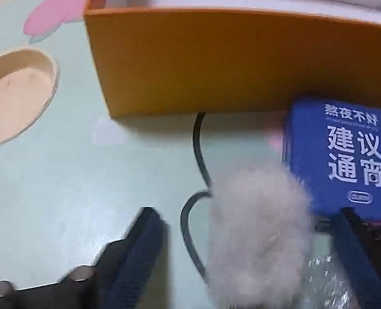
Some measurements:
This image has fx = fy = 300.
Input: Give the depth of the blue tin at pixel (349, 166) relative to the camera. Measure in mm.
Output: 123
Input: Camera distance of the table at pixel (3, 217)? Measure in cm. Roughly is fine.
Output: 13
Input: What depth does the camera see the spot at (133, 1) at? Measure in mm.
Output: 212
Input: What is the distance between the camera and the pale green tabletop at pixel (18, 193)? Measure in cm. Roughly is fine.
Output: 14
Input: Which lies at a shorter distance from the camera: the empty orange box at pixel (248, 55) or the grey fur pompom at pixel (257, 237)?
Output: grey fur pompom
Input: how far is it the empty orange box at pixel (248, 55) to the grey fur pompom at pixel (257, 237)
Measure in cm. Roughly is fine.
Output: 8
